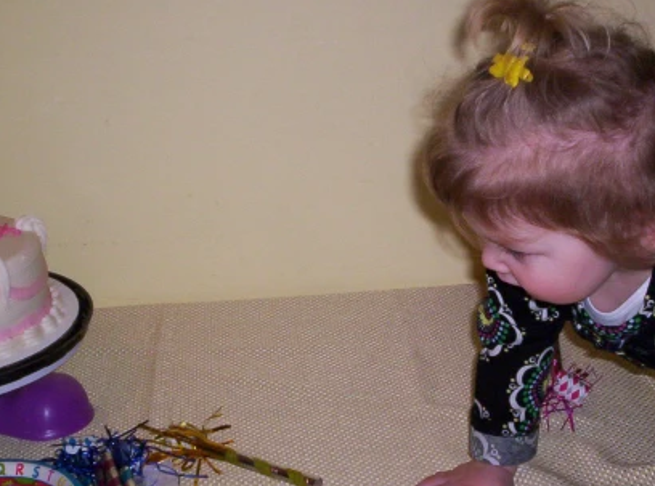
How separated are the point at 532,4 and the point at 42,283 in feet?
1.77

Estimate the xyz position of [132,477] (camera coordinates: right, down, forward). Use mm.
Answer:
(-171, 206, 811)

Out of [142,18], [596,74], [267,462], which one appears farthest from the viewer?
[142,18]

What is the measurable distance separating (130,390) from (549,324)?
0.45 metres

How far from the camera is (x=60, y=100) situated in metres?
1.05

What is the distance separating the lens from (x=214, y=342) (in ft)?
3.48

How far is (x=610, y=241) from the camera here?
0.67 meters

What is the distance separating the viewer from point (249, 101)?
106cm

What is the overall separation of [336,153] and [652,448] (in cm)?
50

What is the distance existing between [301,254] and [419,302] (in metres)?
0.16

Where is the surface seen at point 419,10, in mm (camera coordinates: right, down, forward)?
(109, -274, 1036)

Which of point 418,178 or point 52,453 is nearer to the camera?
point 52,453

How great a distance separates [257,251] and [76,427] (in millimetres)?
329

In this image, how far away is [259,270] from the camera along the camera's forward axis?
1160mm

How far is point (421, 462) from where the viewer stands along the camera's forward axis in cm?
84

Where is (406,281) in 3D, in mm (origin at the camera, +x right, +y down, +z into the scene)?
(106, 51, 1185)

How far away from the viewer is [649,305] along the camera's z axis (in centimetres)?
77

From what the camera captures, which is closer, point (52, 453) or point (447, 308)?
point (52, 453)

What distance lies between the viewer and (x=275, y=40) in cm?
104

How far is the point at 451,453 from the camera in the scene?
0.85m

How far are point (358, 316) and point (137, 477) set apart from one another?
0.37m

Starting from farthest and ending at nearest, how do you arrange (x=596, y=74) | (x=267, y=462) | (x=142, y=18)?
(x=142, y=18) > (x=267, y=462) > (x=596, y=74)

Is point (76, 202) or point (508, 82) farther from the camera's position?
point (76, 202)
